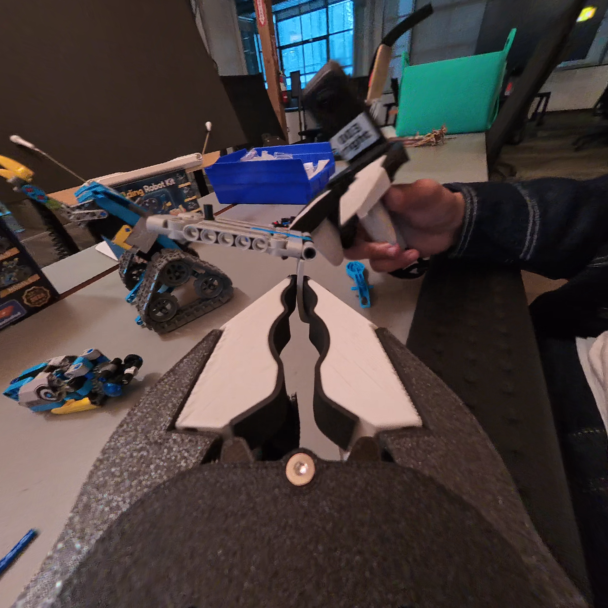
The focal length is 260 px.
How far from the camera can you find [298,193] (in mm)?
608

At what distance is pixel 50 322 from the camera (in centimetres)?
35.4

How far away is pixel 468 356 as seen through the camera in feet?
0.69

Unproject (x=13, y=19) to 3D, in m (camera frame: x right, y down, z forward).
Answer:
(-0.389, -0.382, 0.342)

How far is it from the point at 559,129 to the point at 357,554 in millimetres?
5991

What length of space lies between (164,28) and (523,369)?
0.75m

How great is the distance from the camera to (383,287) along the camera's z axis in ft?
1.08

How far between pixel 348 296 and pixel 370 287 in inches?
1.15

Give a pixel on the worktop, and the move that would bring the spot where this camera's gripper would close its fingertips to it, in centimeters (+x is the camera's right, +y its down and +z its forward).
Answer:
(57, 465), offset (-19.2, 14.1, 4.6)

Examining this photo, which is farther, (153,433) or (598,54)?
(598,54)

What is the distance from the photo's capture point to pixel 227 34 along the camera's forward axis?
14.481 feet

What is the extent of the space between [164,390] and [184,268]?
26.3 centimetres

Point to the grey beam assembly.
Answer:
(230,233)

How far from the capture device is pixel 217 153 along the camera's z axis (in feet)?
1.77

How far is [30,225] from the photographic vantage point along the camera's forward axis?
2.81m

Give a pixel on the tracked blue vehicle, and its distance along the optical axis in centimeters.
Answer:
(174, 279), 30.2 centimeters

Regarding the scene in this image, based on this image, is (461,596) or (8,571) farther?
(8,571)

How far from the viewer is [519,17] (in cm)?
398.4

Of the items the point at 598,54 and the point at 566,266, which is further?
the point at 598,54

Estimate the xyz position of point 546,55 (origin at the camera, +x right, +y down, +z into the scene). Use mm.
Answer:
(662, -679, 697)
